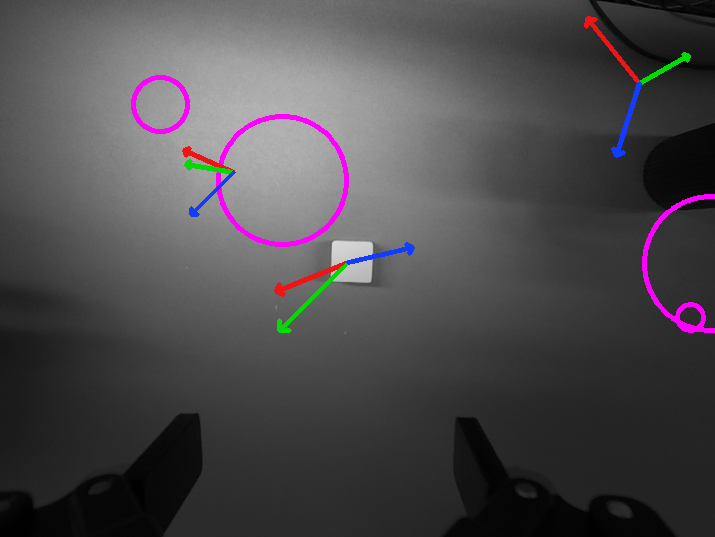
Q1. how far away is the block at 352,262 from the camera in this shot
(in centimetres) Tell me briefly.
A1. 52.3 centimeters or so.

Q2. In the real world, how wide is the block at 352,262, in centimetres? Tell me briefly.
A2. I'd estimate 5.1 centimeters.

